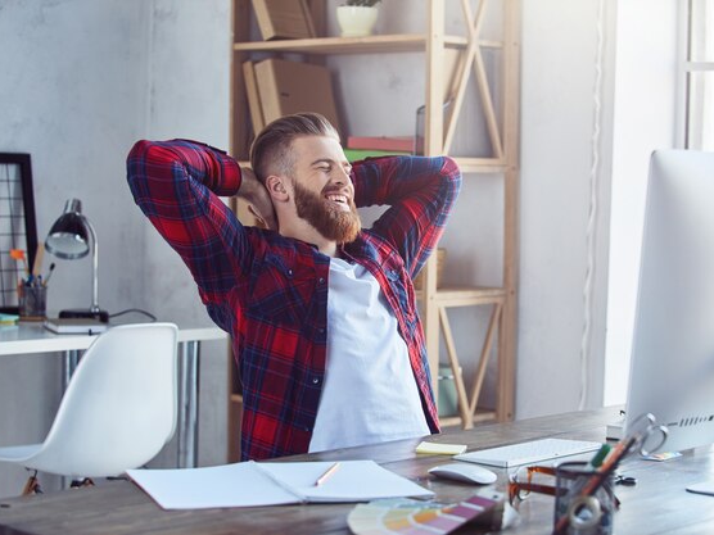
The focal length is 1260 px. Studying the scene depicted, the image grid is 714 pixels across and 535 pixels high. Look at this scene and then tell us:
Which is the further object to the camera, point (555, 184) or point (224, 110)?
point (224, 110)

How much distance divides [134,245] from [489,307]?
4.81ft

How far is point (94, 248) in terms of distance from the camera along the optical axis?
4.10 metres

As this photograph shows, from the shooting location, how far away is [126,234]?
15.2 feet

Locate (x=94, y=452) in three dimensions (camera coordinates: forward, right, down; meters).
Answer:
(3.36, -0.70, 0.49)

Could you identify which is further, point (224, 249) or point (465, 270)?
point (465, 270)

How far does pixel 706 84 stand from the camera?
3.73 meters

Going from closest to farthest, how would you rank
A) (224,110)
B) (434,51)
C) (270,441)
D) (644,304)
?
1. (644,304)
2. (270,441)
3. (434,51)
4. (224,110)

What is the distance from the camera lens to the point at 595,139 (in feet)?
11.8

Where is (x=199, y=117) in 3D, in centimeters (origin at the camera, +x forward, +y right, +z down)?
(450, -56, -54)

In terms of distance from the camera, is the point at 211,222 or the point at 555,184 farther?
the point at 555,184

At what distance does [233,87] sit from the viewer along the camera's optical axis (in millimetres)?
4050

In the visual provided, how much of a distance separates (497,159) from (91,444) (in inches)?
56.4

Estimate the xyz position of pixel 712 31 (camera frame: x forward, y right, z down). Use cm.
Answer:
(370, 105, -70)

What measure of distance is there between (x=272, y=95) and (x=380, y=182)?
3.69 ft

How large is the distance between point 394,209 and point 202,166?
51 centimetres

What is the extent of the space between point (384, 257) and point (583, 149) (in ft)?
3.92

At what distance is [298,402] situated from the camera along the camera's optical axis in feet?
7.89

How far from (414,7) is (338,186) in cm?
153

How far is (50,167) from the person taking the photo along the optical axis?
4372mm

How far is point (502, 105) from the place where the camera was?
12.5ft

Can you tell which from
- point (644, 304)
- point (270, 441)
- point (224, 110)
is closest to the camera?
point (644, 304)

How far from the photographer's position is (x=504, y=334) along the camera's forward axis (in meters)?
3.81
